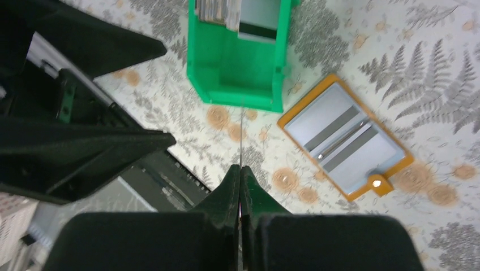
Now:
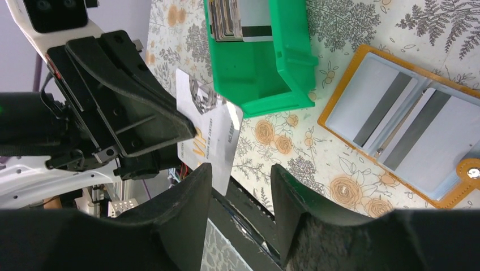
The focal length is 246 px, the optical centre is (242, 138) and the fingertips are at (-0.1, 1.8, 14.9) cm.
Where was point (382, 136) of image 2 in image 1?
[326, 146]
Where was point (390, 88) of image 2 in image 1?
[343, 114]
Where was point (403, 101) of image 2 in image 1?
[349, 126]
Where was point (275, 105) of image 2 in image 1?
[248, 103]
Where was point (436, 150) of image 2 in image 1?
[358, 164]
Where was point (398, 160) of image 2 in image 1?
[333, 166]
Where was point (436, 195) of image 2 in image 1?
[349, 191]
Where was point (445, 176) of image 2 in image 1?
[358, 180]
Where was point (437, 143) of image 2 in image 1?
[360, 159]
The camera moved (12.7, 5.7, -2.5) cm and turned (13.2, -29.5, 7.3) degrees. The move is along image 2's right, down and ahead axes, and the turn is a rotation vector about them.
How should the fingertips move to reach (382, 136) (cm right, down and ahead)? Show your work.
Same point in image 1: (326, 146)
Lens distortion: small
Without the rotation = (326, 146) rotated by (-13.2, 29.5, -7.3) degrees = (532, 195)
Parallax in x = 532 - 382 = 150 px
Pixels from centre = 532 - 242 = 290 px
Depth = (focal length × move right - pixels from centre × move ahead) / parallax = (246 × 12.7 - 290 × (-2.5)) / 150 = (3124.2 - (-725)) / 150 = 3849.2 / 150 = 25.7 cm
Right of the camera = (x - centre x) × depth / focal length = (382 - 242) × 25.7 / 246 = 14.6 cm
Down from the camera = (y - centre y) × depth / focal length = (136 - 138) × 25.7 / 246 = -0.2 cm
Offset = (right, down, depth) - fingertips = (14.6, -0.2, 25.7) - (-0.1, 1.8, 14.9) = (14.7, -2.0, 10.8) cm
Is that point where the fingertips would close? no
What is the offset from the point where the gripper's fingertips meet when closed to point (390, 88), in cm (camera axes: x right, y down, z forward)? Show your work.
Same point in image 1: (343, 114)
Lens distortion: small
Without the rotation = (343, 114) rotated by (-13.2, 29.5, -7.3) degrees = (551, 145)
Parallax in x = 551 - 390 = 161 px
Pixels from centre = 551 - 242 = 309 px
Depth = (focal length × move right - pixels from centre × move ahead) / parallax = (246 × 12.7 - 309 × (-2.5)) / 161 = (3124.2 - (-772.5)) / 161 = 3896.7 / 161 = 24.2 cm
Right of the camera ≈ 14.7 cm
Down from the camera ≈ -5.0 cm
Offset = (right, down, depth) - fingertips = (14.7, -5.0, 24.2) - (-0.1, 1.8, 14.9) = (14.8, -6.8, 9.3) cm
Is that point where the fingertips would close? no
